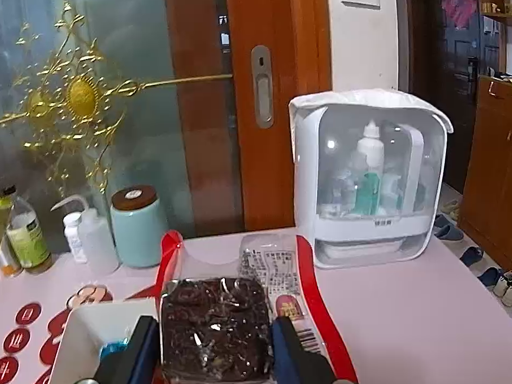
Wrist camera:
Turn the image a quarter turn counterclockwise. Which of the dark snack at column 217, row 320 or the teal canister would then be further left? The teal canister
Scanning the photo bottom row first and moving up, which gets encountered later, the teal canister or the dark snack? The teal canister
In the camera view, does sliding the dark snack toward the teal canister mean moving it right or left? Left
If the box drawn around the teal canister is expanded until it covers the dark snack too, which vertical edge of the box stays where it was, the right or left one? Left
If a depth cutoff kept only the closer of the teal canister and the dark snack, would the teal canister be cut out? Yes
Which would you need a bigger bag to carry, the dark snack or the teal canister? The teal canister
